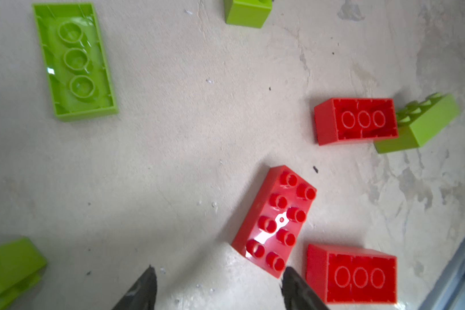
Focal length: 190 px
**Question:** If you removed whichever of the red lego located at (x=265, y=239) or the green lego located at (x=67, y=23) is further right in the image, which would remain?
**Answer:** The green lego

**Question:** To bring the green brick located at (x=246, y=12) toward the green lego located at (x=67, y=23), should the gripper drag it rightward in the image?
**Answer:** No

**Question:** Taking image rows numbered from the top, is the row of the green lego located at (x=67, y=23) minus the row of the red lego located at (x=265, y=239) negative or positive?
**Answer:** Negative

